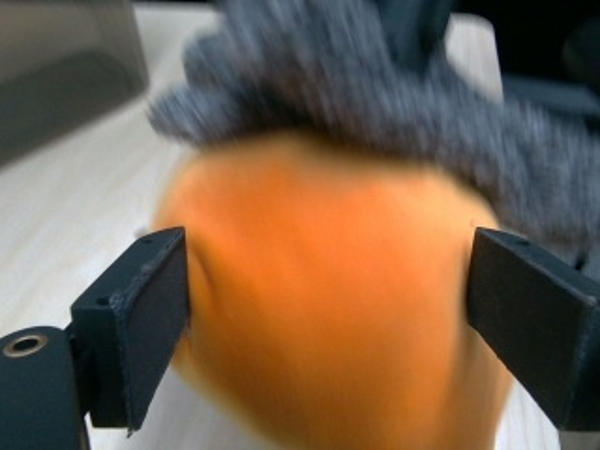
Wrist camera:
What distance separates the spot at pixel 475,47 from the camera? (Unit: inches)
14 in
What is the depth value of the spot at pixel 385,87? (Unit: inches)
4 in
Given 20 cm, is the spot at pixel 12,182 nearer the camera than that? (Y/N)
N
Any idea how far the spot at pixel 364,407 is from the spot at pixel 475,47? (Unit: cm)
36 cm
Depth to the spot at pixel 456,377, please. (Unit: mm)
86 mm
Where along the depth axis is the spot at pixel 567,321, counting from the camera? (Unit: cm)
6 cm
